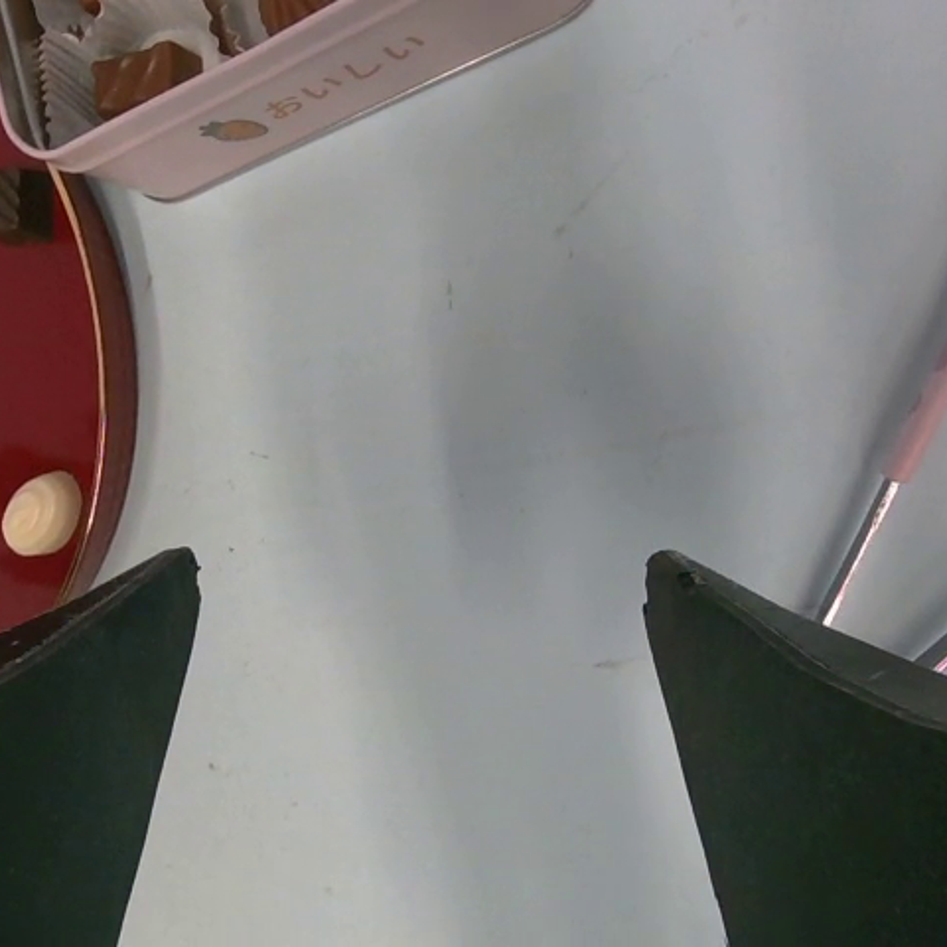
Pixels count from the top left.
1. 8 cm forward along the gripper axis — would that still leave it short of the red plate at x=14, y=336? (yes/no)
yes
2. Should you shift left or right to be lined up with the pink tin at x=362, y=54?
left
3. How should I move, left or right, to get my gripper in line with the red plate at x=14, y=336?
left
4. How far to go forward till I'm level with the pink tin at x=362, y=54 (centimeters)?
14.8
